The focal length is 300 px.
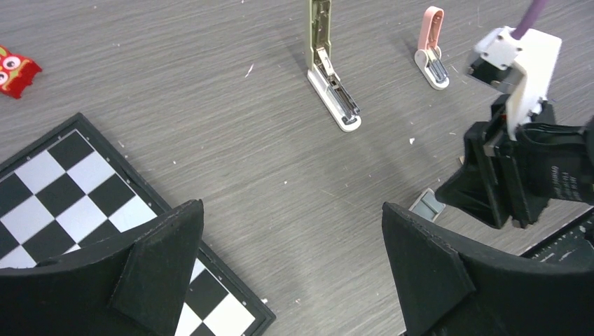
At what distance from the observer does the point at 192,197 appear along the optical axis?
34.8 centimetres

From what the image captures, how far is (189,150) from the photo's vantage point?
14.36 inches

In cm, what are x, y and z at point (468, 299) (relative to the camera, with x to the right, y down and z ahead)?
(4.3, 3.2, 7.4)

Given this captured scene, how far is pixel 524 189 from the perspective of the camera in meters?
0.230

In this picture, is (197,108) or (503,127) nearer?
(503,127)

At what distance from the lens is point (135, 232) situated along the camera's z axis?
0.333ft

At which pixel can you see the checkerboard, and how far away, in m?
(63, 211), 0.305 m

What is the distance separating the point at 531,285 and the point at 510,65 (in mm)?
200

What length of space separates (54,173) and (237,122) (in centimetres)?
20.3

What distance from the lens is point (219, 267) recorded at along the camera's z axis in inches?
12.10

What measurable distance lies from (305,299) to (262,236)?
0.084 m

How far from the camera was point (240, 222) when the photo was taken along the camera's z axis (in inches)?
13.60

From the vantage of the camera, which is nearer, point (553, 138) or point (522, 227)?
point (553, 138)

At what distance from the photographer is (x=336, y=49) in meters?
0.440

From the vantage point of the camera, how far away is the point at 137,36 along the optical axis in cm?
40.5

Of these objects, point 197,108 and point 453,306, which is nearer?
point 453,306

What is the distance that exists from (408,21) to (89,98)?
18.53 inches

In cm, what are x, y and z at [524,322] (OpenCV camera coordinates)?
(4.5, 3.0, 5.9)
